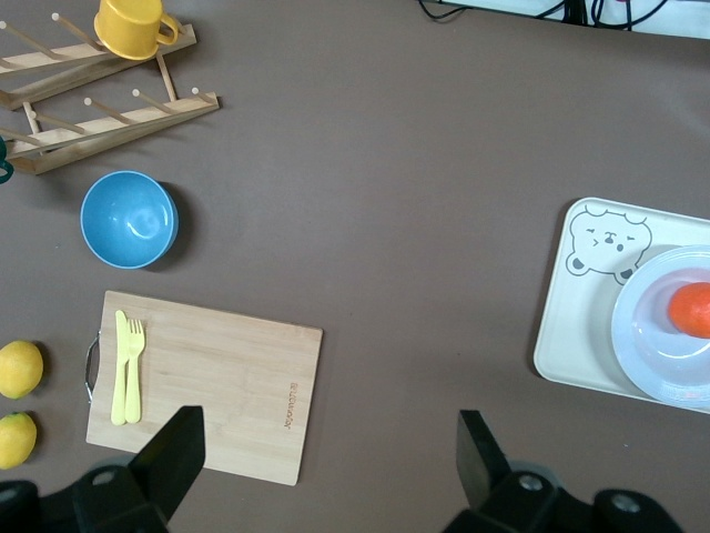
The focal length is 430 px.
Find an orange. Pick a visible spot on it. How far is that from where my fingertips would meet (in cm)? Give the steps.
Where the fingertips would meet: at (331, 433), depth ≈ 16.4 cm
Orange: at (689, 308), depth ≈ 55.7 cm
Ahead = object depth − fingertip depth = 55.7 − 16.4 = 39.3 cm
Right of the fingertips ≈ 44.3 cm
Down from the fingertips ≈ -1.4 cm
Total distance = √(ahead² + right² + down²) = √(39.3² + 44.3² + (-1.4)²) = 59.2 cm
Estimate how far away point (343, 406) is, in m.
0.64
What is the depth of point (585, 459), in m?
0.62
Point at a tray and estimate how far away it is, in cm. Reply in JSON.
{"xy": [610, 238], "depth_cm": 60.6}
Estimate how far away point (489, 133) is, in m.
0.61
